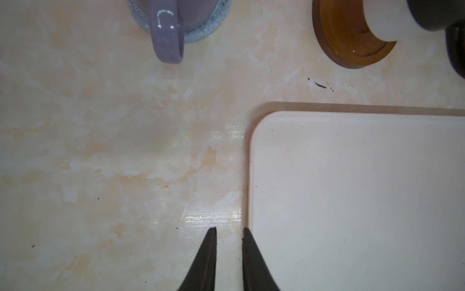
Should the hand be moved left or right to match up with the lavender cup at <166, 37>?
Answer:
left
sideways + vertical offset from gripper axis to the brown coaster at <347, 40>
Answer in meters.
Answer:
0.13 meters to the right; 0.10 meters up
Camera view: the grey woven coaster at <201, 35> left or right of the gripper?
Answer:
left
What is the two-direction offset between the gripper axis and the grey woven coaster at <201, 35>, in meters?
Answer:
0.02 meters to the left; 0.10 meters up
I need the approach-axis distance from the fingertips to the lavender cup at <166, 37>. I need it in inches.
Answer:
approx. 2 inches
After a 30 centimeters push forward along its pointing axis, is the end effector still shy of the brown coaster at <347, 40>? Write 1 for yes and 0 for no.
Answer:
0
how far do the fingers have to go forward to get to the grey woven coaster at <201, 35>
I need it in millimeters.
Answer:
approx. 125 millimeters
